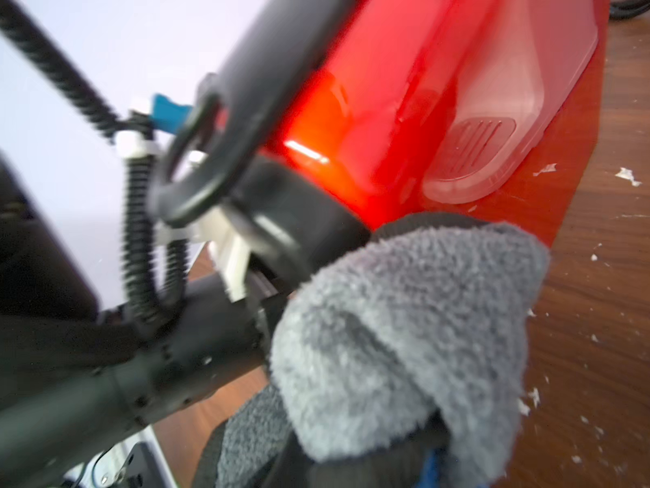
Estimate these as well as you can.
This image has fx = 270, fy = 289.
Q: Which is the far one, pixel column 646, row 105 or pixel column 236, row 66?
A: pixel column 646, row 105
Q: Which is the far one, pixel column 162, row 462 or pixel column 427, row 49?
A: pixel column 162, row 462
Q: please estimate depth for pixel column 218, row 436
[millimeters]
A: 80 mm
Q: Work out how far pixel column 410, row 94 is from the camera's viewpoint. [millimeters]
A: 67 mm
Q: Depth estimate for pixel column 388, row 131, please. [millimeters]
A: 67 mm
Q: How far off is pixel column 218, row 436 from pixel column 236, row 66, in millimeters?
A: 93 mm
